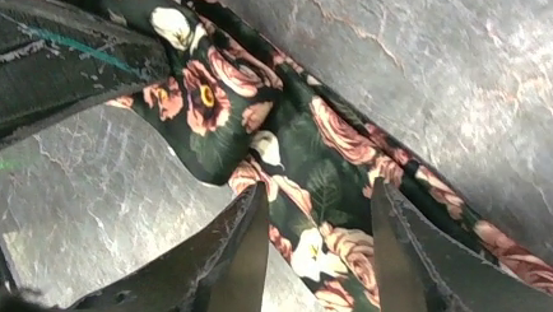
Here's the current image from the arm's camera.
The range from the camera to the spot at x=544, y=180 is 12.4 cm.
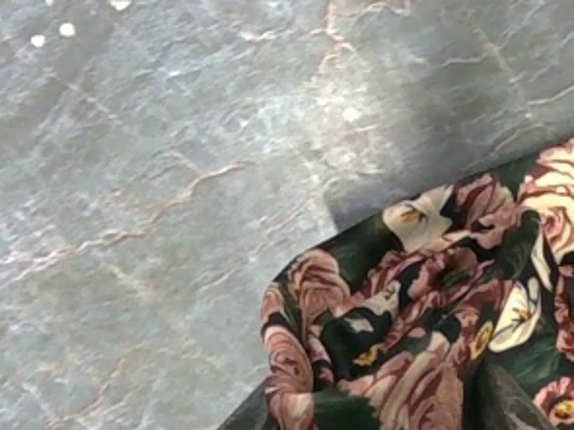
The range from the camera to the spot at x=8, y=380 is 22.0 cm.
